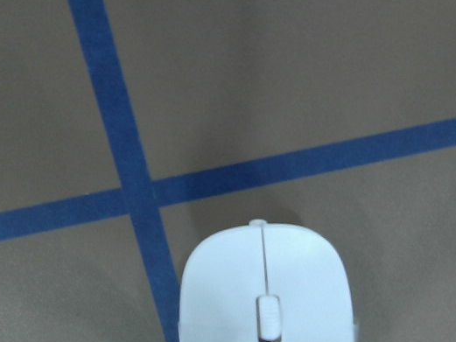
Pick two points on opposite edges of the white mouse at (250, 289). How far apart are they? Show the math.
Real size ≈ 5.0 cm
Opposite edges: (181, 289), (348, 289)
Apparent size = 348 - 181 = 167 px
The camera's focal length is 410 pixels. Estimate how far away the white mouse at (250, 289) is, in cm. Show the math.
Distance = focal length × real size / apparent size = 410 × 5.0 / 167 = 12.3 cm
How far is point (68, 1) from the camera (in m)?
0.122
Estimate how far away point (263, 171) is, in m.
0.141
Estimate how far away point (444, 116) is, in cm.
14.1
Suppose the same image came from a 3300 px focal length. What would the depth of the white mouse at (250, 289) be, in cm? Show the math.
Distance = focal length × real size / apparent size = 3300 × 5.0 / 167 = 98.8 cm
